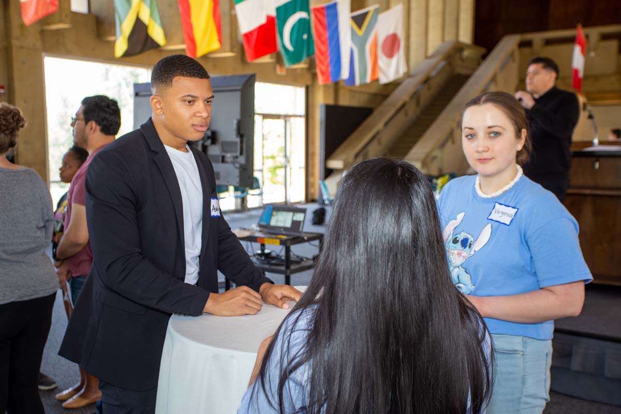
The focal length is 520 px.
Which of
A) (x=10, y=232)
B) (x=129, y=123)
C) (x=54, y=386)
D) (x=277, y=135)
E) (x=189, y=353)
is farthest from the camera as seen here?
(x=277, y=135)

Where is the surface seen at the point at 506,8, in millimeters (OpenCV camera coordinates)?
(5750, -5841, 15383)

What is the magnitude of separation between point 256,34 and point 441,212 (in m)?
5.56

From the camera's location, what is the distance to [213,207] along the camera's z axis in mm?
1796

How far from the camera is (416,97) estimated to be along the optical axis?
13.4 meters

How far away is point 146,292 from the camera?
4.86 feet

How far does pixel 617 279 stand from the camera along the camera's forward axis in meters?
4.51

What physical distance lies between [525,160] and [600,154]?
3376 mm

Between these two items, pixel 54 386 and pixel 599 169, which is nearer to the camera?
pixel 54 386

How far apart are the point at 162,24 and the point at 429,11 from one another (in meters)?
9.95

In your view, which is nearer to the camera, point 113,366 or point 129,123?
point 113,366

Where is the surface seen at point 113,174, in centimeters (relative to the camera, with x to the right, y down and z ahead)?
(-56, -9, 149)

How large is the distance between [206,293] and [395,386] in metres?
0.82

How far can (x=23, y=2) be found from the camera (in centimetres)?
593

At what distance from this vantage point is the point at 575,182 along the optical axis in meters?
4.80

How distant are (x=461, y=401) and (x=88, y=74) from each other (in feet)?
28.7

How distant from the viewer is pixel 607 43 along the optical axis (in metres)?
12.7

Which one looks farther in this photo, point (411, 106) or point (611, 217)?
point (411, 106)

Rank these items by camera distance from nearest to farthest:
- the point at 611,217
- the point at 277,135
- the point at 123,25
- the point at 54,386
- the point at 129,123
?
the point at 54,386
the point at 611,217
the point at 123,25
the point at 129,123
the point at 277,135

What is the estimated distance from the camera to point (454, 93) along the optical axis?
13562 mm

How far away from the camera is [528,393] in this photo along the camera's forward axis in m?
1.51

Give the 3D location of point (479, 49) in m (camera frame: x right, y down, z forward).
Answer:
(4.82, -4.48, 14.90)

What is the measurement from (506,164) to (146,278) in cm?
110
